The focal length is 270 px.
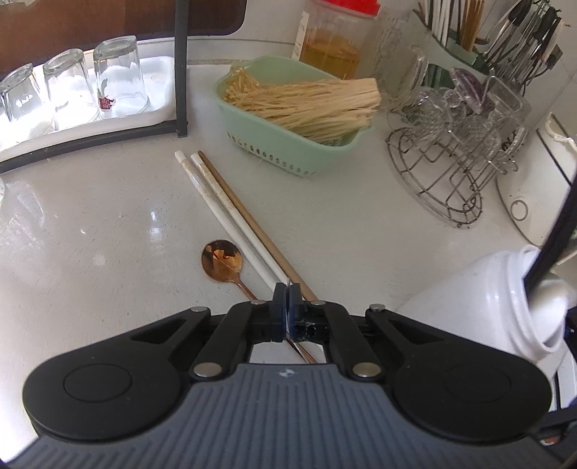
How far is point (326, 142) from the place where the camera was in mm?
238

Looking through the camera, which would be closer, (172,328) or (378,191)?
(172,328)

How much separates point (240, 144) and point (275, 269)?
0.127 meters

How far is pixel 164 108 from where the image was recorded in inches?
9.39

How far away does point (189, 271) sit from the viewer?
191 millimetres

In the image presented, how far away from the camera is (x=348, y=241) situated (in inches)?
9.41

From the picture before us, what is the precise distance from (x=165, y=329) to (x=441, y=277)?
0.260 metres

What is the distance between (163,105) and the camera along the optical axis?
0.242m

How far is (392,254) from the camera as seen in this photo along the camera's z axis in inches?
9.57

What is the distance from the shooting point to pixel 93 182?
0.205 meters

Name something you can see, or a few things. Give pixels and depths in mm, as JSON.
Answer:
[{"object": "copper spoon", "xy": [222, 262], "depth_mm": 192}, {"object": "counter", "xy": [108, 224], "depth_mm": 191}]

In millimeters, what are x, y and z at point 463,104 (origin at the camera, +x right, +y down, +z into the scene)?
(201, -141, 238)

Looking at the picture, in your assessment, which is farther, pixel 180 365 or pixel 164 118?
pixel 164 118

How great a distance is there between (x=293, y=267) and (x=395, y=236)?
114 millimetres

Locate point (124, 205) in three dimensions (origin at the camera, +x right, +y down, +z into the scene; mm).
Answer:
(-140, -19, 203)

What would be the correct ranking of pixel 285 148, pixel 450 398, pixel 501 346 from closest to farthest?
pixel 450 398, pixel 501 346, pixel 285 148

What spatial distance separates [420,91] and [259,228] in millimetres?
243

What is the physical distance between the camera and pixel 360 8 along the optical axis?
0.230m
